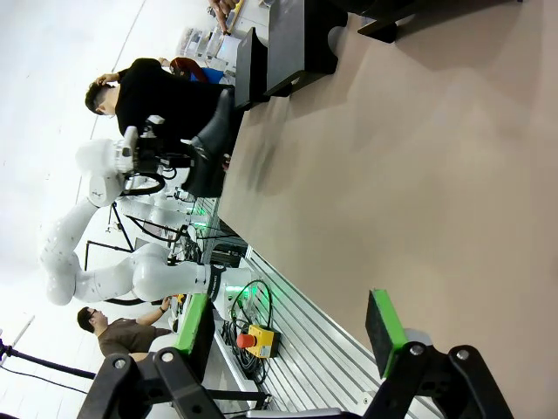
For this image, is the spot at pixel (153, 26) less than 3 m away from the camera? No
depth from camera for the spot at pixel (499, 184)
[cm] I'd say 21.9 cm.
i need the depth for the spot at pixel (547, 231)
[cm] Around 17.1 cm.
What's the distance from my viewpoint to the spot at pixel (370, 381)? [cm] Its depth is about 46.7 cm.
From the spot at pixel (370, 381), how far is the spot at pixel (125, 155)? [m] ~0.715 m
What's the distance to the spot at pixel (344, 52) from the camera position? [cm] Somewhere near 52.5 cm.
